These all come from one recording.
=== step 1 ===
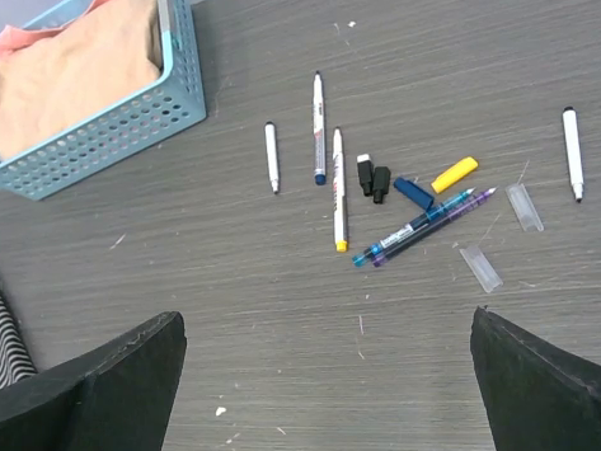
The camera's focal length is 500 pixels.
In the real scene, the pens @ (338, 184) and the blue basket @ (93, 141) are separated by 0.296 m, point to point.
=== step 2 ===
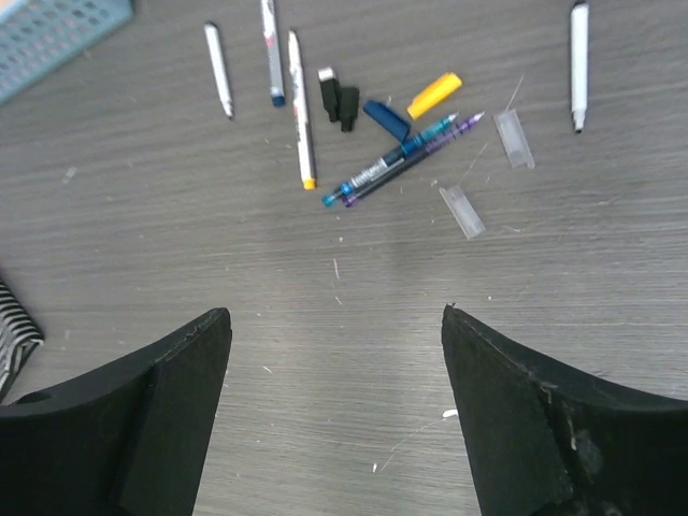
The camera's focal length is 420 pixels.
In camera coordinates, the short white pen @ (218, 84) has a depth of 0.365 m.
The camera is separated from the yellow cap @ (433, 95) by 0.306 m.
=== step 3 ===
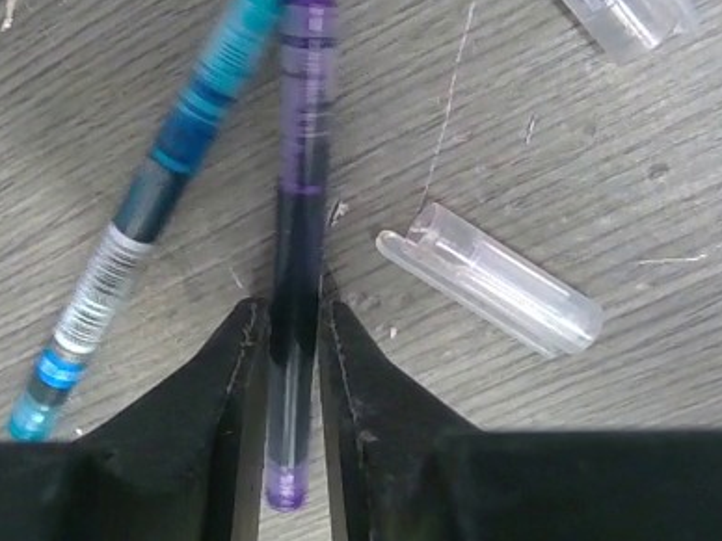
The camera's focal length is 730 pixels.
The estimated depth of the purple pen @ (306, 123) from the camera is 0.129 m.
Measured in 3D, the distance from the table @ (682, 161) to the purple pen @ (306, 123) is 0.069 m.
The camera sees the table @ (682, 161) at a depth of 0.138 m.
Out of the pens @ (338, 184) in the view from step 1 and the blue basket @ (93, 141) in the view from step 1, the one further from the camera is the blue basket.
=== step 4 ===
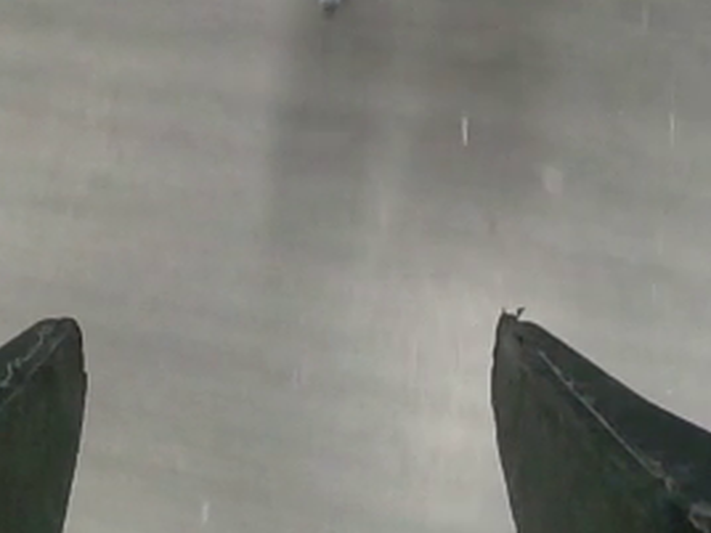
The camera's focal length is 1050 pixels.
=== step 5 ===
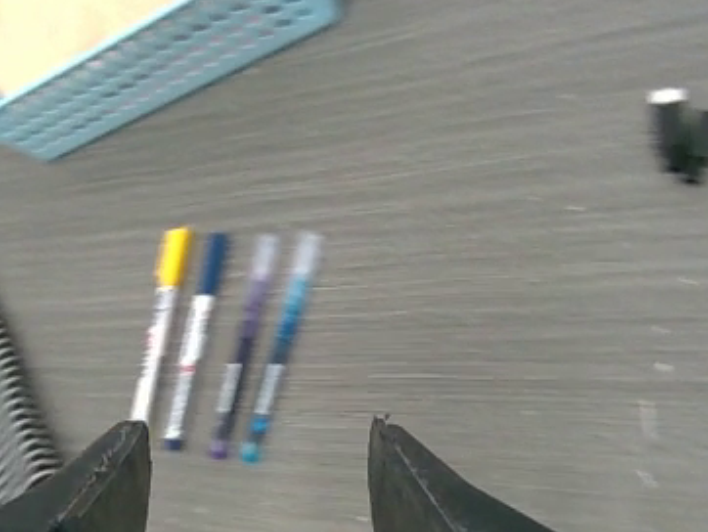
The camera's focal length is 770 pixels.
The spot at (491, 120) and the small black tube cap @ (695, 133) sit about 0.105 m from each other.
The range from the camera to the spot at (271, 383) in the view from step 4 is 0.255 m.
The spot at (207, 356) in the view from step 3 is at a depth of 0.109 m.
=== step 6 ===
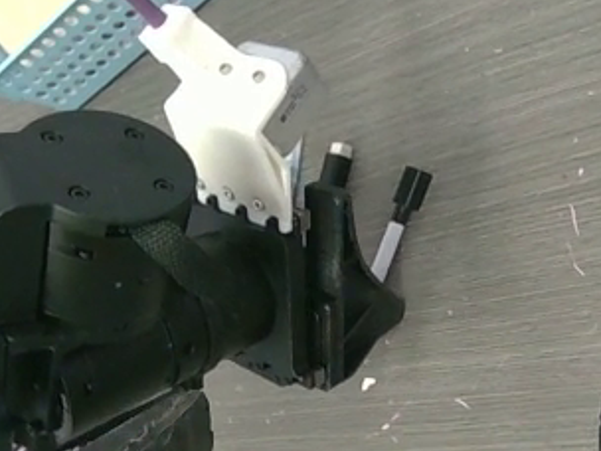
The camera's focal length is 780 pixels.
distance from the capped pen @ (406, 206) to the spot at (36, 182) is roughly 0.239 m
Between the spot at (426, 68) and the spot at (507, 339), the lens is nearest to the spot at (507, 339).
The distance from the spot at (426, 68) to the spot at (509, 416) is 0.211 m.
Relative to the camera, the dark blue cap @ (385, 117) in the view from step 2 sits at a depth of 0.318 m.
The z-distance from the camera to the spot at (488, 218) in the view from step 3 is 0.143 m.
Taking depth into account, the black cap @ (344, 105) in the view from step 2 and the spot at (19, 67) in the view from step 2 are 0.340 m apart.
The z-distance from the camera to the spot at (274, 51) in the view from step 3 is 0.128 m.
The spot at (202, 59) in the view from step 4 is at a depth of 0.234 m.
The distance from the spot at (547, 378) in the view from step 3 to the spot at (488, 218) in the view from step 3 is 0.039 m.
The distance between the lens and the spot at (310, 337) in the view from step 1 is 0.438 m.
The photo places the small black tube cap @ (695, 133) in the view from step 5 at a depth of 0.382 m.
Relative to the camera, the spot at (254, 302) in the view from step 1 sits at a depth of 0.475 m.
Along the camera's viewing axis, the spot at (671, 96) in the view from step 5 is 0.394 m out.
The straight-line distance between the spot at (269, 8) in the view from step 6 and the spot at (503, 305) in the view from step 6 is 0.288 m.
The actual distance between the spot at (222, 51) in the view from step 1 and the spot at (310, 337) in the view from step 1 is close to 0.373 m.
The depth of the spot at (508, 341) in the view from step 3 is 0.155 m.
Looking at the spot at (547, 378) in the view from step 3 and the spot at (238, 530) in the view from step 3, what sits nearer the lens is the spot at (238, 530) in the view from step 3.
